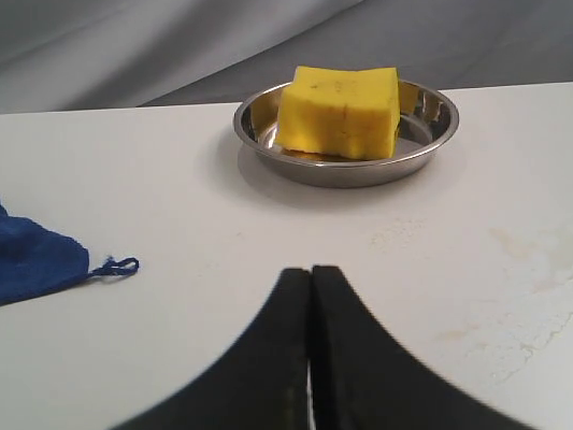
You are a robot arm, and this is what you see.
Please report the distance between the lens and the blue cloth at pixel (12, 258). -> approximately 17.1 inches
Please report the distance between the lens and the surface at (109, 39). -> approximately 42.4 inches
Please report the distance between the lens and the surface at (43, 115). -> approximately 27.4 inches
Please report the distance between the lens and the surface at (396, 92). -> approximately 22.1 inches
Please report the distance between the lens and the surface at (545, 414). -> approximately 11.7 inches
